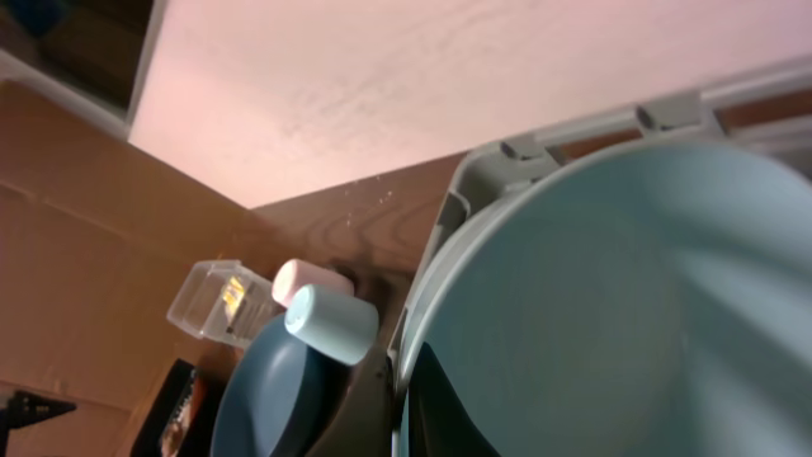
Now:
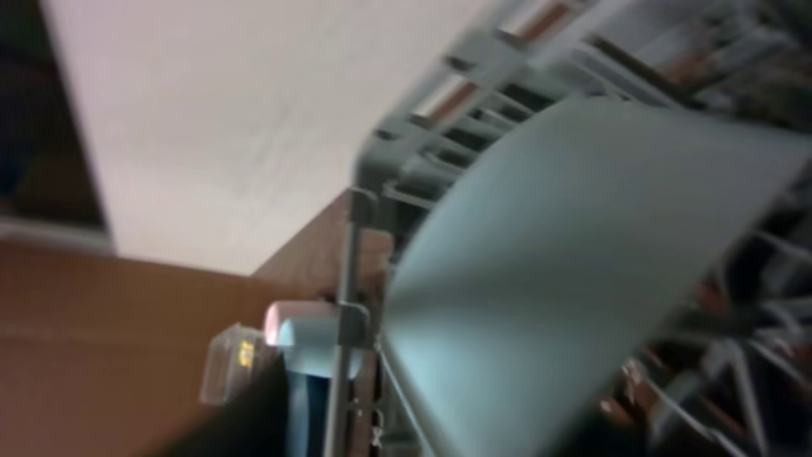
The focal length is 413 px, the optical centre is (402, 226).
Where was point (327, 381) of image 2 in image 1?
[324, 358]
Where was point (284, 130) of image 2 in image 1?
[372, 92]
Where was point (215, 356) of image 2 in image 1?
[194, 277]
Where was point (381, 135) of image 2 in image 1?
[505, 149]
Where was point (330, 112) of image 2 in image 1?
[430, 94]
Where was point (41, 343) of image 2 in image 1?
[20, 200]
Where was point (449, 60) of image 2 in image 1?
[639, 112]
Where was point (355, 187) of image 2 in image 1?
[455, 191]
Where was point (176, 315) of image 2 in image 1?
[164, 221]
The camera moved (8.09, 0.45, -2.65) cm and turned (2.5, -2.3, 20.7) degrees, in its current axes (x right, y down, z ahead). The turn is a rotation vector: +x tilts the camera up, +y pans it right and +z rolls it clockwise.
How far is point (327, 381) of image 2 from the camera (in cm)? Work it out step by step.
In image 1: (324, 358)
Lens distortion: small
Without the rotation = (324, 358) rotated by (-2.5, 2.3, -20.7) degrees = (395, 394)
Disparity in x = 395 − 327 = 68 px
Pixels from centre = 395 − 402 = -7 px
Depth = (focal length × move right − pixels from centre × move ahead) / disparity = (413 × 8.09 − (-7) × (-2.65)) / 68 = (3341.17 − 18.55) / 68 = 3322.62 / 68 = 48.9 cm
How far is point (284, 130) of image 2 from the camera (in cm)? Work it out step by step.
In image 1: (372, 92)
Lens distortion: small
Without the rotation = (372, 92) rotated by (-2.5, 2.3, -20.7) degrees = (347, 128)
Disparity in x = 347 − 284 = 63 px
Pixels from centre = 347 − 402 = -55 px
Depth = (focal length × move right − pixels from centre × move ahead) / disparity = (413 × 8.09 − (-55) × (-2.65)) / 63 = (3341.17 − 145.75) / 63 = 3195.42 / 63 = 50.7 cm
